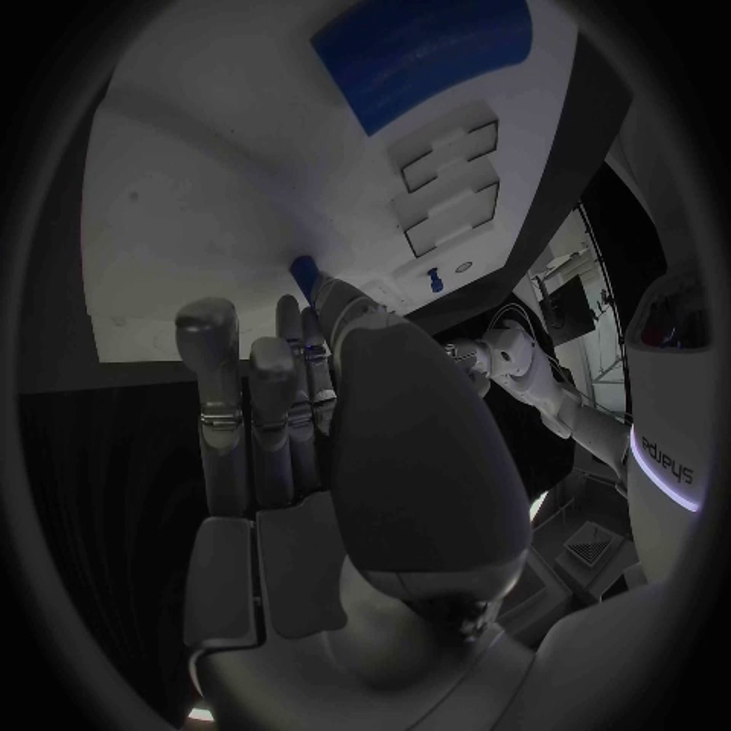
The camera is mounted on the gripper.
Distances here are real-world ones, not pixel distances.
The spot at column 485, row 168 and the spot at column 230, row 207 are 132 mm apart.
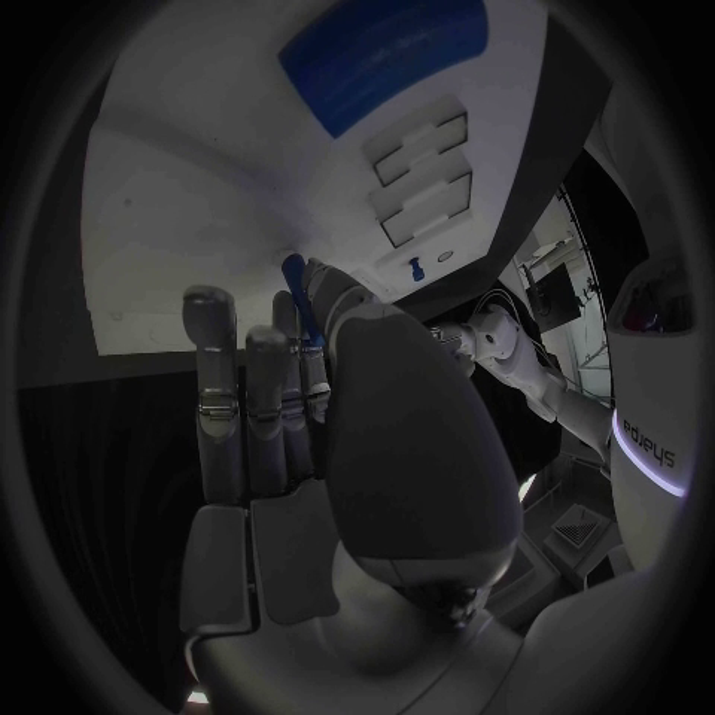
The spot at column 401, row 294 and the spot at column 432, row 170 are 241 mm apart.
